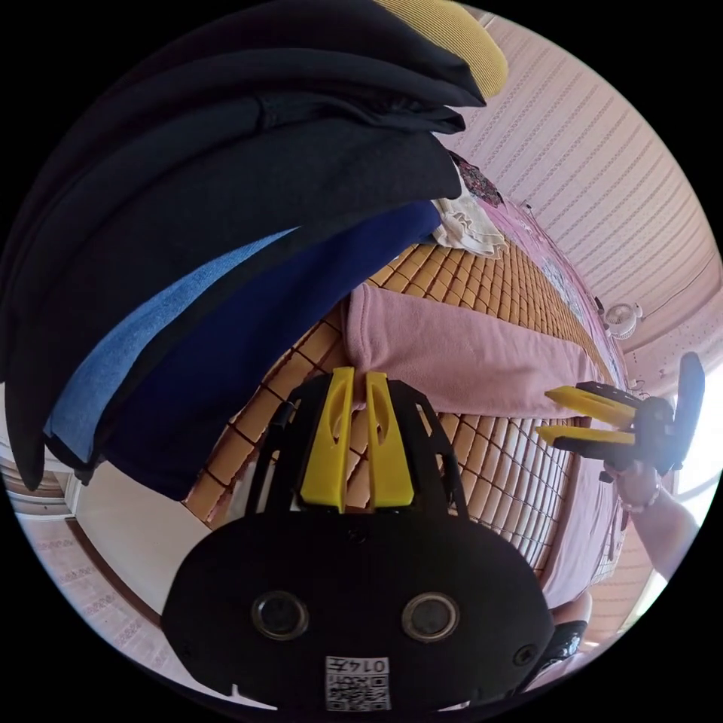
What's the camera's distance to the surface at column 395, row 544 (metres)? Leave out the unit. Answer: 0.043
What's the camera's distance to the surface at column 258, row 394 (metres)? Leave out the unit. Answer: 0.162
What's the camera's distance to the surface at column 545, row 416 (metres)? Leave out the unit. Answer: 0.260
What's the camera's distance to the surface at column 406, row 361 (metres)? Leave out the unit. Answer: 0.207
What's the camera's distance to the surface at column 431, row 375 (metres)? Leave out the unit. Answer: 0.211
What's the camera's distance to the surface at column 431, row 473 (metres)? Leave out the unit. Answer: 0.067
